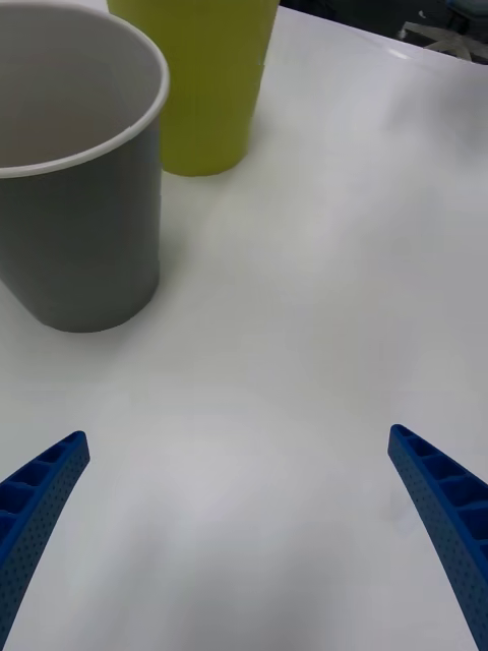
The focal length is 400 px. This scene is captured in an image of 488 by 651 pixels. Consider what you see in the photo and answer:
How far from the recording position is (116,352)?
41.7cm

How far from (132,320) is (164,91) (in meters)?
0.237

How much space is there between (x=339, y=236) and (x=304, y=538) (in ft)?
1.179

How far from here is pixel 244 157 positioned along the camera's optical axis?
58.3cm

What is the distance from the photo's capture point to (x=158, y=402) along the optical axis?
395 mm

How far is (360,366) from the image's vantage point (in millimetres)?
434

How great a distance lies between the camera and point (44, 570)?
12.56 inches

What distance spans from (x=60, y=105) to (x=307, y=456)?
404mm

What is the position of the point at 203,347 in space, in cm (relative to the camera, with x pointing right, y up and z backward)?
(-4.1, -2.1, -42.9)

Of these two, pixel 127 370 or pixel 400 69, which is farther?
pixel 400 69

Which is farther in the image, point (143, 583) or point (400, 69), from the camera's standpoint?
point (400, 69)

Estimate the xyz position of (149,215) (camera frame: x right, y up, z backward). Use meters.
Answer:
(-0.078, 0.095, -0.337)

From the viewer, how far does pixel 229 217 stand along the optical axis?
1.718ft

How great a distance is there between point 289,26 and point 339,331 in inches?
26.85

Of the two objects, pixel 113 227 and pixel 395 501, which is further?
pixel 395 501

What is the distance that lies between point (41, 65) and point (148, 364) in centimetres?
28.5

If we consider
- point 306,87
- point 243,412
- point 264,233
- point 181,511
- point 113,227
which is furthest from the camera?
point 306,87

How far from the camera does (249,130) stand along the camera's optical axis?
1.807ft

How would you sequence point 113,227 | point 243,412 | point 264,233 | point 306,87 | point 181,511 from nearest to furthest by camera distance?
1. point 113,227
2. point 181,511
3. point 243,412
4. point 264,233
5. point 306,87

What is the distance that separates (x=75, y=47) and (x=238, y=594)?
47.4 centimetres

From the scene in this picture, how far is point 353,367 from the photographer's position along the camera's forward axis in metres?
0.433

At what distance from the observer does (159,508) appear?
34.9cm

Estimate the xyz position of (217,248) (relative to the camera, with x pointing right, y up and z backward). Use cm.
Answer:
(-3.2, 9.8, -49.6)
